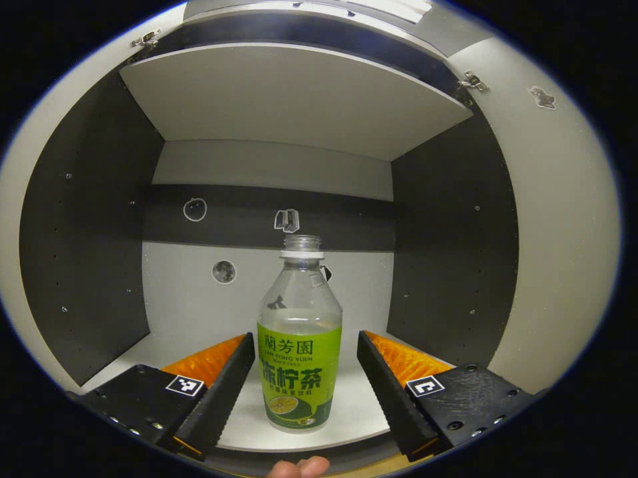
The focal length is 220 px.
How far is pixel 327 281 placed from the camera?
35.2cm

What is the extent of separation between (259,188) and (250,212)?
0.158ft

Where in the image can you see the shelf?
(348, 415)

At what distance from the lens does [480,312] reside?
0.189m

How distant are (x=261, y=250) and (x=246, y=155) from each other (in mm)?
187

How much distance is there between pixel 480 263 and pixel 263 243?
1.024ft

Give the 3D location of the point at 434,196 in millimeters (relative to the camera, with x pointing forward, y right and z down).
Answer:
(293, 182, -76)

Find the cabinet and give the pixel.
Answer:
[83, 219]

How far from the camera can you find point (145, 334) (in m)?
0.242

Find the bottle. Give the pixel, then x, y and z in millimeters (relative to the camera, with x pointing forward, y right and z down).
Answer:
[300, 345], at (108, -10, 70)

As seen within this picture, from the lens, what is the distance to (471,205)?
8.75 inches

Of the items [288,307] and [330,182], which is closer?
[288,307]

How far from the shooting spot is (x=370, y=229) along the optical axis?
37.4cm

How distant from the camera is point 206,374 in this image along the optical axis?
8.1 centimetres

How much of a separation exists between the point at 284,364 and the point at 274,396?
4.4 centimetres

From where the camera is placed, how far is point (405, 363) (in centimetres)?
9.6

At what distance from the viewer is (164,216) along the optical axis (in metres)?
0.283

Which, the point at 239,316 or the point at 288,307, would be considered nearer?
the point at 288,307

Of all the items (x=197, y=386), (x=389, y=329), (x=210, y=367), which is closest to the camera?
(x=197, y=386)

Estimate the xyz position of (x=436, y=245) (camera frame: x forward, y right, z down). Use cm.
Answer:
(28.7, 17.9, 1.0)
